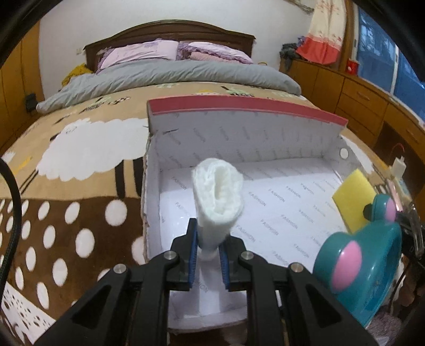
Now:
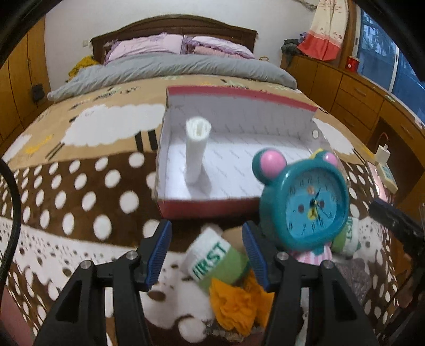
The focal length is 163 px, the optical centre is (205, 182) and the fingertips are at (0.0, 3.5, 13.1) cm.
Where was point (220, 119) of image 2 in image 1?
[231, 144]
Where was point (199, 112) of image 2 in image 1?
[201, 138]
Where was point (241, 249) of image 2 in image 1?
out of view
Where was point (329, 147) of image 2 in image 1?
[363, 171]
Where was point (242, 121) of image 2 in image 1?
[259, 144]
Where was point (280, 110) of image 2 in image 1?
[308, 126]
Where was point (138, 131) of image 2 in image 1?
[120, 160]
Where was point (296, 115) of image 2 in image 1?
[323, 131]
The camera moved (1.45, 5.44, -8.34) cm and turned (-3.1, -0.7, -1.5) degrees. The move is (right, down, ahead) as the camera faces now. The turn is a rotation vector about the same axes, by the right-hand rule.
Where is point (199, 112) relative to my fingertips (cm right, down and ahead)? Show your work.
In image 1: (201, 138)
Lens distortion: too large to triangulate
Estimated depth: about 24.8 cm
Right of the camera: about -1.1 cm
Down from the camera: about -11.2 cm
From the fingertips = (right, down, depth) - fingertips = (-1.1, -11.2, 24.8) - (0.0, 3.5, 13.1) = (-1.1, -14.7, 11.7) cm
Between the fingers? no
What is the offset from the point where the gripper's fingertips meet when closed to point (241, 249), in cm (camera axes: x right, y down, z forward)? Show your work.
In image 1: out of view, so can't triangulate
Estimated depth: about 13.7 cm
Right of the camera: about 3.3 cm
Down from the camera: about 6.1 cm
From the fingertips = (right, down, depth) - fingertips = (3.3, 6.1, 13.7) - (0.0, 3.5, 13.1) = (3.3, 2.6, 0.6) cm
Between the fingers? no
